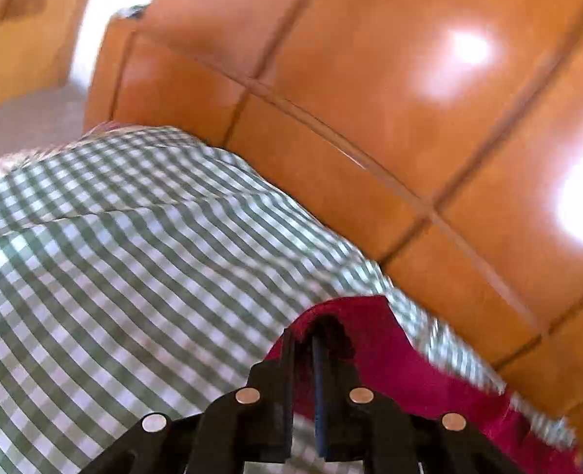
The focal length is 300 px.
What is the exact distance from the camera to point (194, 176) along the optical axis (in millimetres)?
443

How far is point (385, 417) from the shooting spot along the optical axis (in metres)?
0.065

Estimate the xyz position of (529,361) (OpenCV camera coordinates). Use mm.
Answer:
(554, 274, 480)

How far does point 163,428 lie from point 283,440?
0.032 meters

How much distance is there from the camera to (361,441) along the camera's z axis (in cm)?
6.4

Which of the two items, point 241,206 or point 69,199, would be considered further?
point 241,206

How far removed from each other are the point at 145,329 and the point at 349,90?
451 millimetres

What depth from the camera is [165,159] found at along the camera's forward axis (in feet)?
1.463

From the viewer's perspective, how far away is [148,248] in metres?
0.325

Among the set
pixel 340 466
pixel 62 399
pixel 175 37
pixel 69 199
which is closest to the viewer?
pixel 62 399

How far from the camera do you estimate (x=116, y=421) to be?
183 millimetres

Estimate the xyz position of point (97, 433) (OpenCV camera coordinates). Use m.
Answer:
(-0.162, 0.156, 0.165)

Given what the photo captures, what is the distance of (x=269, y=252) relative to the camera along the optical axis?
1.360 feet

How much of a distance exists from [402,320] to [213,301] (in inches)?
11.98

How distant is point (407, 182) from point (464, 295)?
9.94 inches

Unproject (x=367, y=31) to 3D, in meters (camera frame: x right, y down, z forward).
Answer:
(0.118, -0.336, 0.389)

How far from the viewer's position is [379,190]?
19.72 inches

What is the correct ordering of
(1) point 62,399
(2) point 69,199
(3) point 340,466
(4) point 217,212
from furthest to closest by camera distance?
(4) point 217,212 → (2) point 69,199 → (3) point 340,466 → (1) point 62,399

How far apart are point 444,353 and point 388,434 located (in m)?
0.471

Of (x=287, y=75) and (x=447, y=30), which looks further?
(x=287, y=75)

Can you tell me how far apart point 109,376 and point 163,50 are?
65.3 cm

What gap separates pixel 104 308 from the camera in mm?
249

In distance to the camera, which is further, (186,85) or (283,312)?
(186,85)
